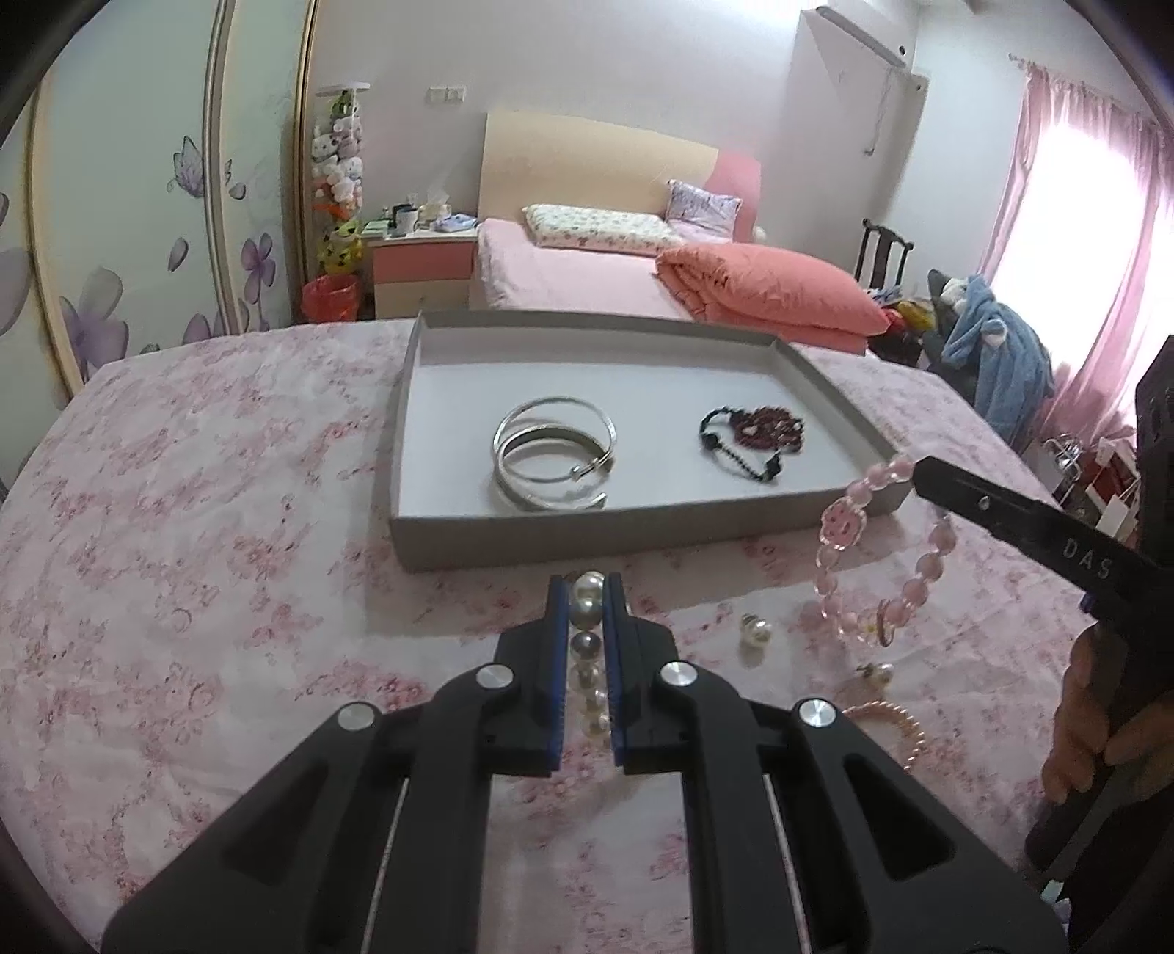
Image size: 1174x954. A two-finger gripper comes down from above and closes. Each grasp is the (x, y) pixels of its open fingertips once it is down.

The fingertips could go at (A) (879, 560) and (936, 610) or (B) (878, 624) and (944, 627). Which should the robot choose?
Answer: A

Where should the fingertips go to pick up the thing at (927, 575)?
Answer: [[882, 564], [938, 602]]

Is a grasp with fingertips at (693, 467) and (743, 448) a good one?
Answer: Yes

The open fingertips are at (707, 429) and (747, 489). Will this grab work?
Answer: No

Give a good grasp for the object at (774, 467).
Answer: [[686, 452], [792, 472]]

